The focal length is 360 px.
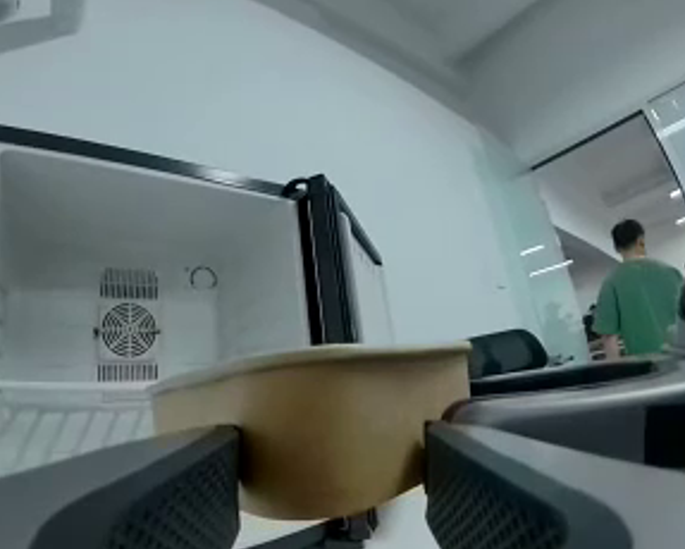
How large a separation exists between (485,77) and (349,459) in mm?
3185

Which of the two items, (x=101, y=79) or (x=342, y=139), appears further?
(x=342, y=139)

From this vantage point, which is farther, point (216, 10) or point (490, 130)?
point (490, 130)

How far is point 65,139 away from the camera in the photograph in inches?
12.51

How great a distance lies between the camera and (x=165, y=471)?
0.063 meters

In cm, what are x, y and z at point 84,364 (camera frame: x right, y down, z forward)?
(-36.4, 13.2, 43.8)

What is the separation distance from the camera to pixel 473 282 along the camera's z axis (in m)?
1.491

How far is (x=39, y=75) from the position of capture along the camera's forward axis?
0.614 meters

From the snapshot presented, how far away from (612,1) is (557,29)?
1.498ft

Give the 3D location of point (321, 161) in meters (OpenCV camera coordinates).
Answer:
(-0.068, -0.367, 1.124)

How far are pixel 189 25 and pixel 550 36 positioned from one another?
2556mm

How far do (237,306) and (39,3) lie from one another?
1.015 meters

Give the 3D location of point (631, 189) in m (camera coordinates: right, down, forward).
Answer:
(2.321, -0.652, 2.418)

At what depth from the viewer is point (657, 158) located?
2.087 metres

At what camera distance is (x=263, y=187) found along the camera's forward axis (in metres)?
0.476

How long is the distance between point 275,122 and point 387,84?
851mm

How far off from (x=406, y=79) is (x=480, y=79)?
1.230 metres

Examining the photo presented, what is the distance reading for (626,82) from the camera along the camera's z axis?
6.063 ft

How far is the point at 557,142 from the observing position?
223.3cm

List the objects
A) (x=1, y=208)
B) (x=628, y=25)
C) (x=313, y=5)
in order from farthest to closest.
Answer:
(x=628, y=25)
(x=313, y=5)
(x=1, y=208)

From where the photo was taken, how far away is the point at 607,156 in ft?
7.378

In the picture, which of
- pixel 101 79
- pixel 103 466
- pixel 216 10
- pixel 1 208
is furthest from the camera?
pixel 216 10

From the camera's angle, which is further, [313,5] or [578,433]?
[313,5]
